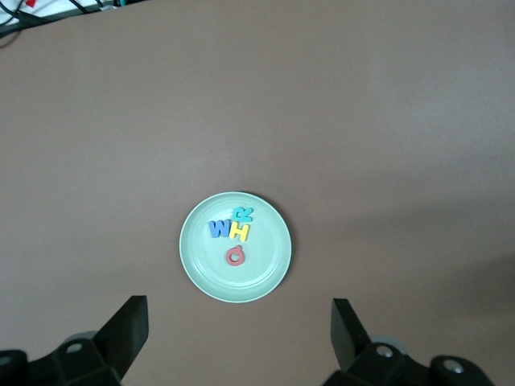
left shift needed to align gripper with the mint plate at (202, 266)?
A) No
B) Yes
B

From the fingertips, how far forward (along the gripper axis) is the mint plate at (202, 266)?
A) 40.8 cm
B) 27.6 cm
A

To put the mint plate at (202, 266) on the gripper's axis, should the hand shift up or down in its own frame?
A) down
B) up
A

